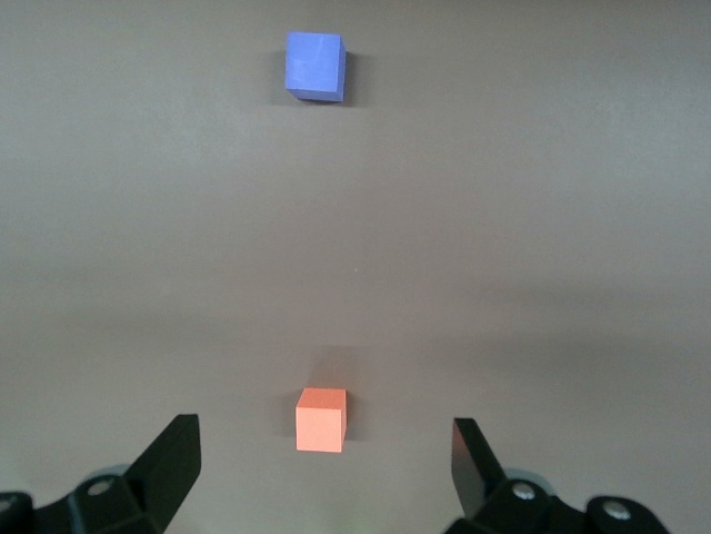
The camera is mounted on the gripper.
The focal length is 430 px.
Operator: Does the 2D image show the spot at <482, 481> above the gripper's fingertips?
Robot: No.
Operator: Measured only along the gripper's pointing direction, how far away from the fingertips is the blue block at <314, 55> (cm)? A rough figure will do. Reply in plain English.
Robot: The forward distance from the fingertips along the approach axis to the blue block at <314, 55> is 34 cm.
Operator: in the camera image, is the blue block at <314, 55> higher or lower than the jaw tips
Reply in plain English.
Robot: The blue block at <314, 55> is higher in the camera image.
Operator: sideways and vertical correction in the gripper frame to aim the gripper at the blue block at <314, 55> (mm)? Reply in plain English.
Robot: To center the blue block at <314, 55> on the tool axis, the gripper moves 34 mm left and 259 mm up.
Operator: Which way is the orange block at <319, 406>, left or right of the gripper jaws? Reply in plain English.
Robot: Compared with the jaws, the orange block at <319, 406> is off to the left.
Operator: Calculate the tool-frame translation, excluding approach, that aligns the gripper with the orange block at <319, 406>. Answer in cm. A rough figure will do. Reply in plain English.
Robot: Aligning the claw with the orange block at <319, 406> in the tool frame takes 4 cm left and 17 cm down.
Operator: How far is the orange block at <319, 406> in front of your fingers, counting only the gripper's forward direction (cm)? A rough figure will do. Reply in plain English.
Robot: Only counting the approach direction, the orange block at <319, 406> is forward of the fingertip plane by 39 cm.
